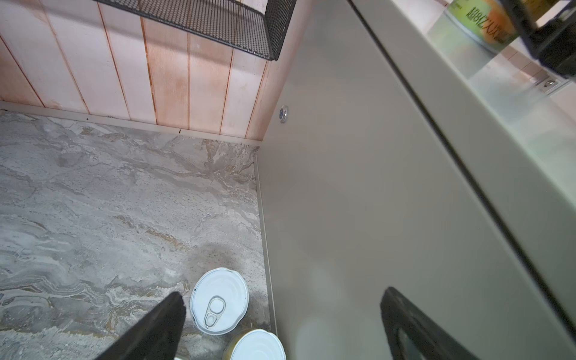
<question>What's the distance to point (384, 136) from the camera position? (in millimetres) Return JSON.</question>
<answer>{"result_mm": 144}</answer>
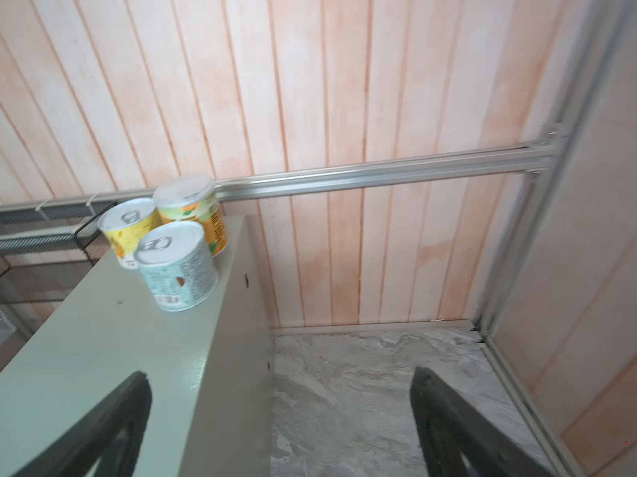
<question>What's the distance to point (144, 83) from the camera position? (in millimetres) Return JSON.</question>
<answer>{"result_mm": 400}</answer>
